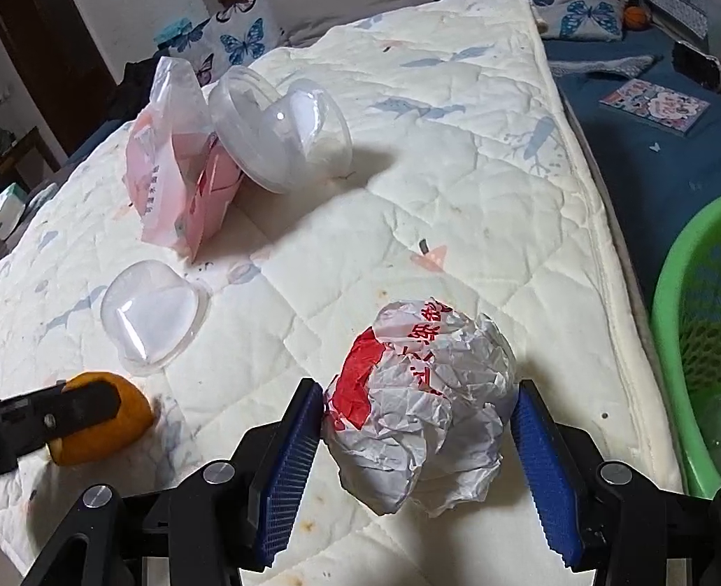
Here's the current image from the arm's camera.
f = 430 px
Q1. Report the point-to-point distance between the surface at (596, 295) and the surface at (648, 409).
(A) 5.1 centimetres
(B) 2.8 centimetres
A1. A

Q2. How far into the scene is the surface at (596, 295), counting from the camera?
(A) 14.9 centimetres
(B) 8.6 centimetres
A2. A

Q3. What is the depth value of the surface at (294, 73)?
(A) 24.7 centimetres
(B) 49.0 centimetres
(C) 6.3 centimetres
(D) 12.4 centimetres
A3. B

Q4. So how far is the surface at (245, 243) from the surface at (585, 580)?
(A) 5.3 centimetres
(B) 51.9 centimetres
(C) 11.4 centimetres
(D) 24.3 centimetres
A4. D

Q5. Report the depth value at the surface at (379, 140).
(A) 28.7 centimetres
(B) 96.7 centimetres
(C) 43.0 centimetres
(D) 64.5 centimetres
A5. A

Q6. Quick one: depth of the surface at (585, 580)?
(A) 1.3 centimetres
(B) 2.5 centimetres
(C) 4.8 centimetres
(D) 9.1 centimetres
A6. D

Q7. The surface at (379, 140) to the surface at (294, 73), how far?
(A) 51.5 centimetres
(B) 28.2 centimetres
A7. B

Q8. How far away from the viewer does the surface at (648, 409) sit?
(A) 11.5 centimetres
(B) 6.3 centimetres
A8. A

